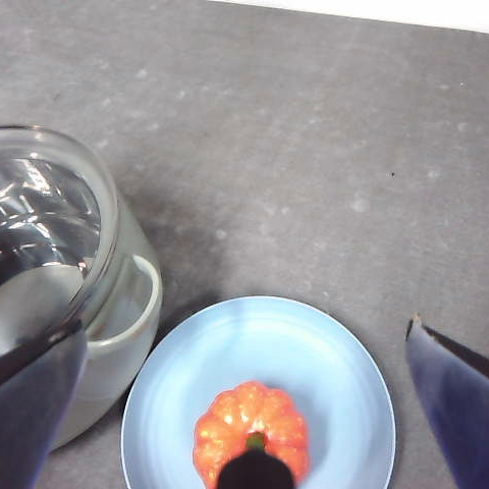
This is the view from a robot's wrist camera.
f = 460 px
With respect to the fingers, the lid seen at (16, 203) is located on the left.
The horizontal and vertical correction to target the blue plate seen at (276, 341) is 0.025 metres right and 0.148 metres down.
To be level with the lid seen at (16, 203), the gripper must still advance 0.274 metres.
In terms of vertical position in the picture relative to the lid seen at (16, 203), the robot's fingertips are further down.
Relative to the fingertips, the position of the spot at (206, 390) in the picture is lower.
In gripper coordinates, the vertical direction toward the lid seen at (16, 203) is down.
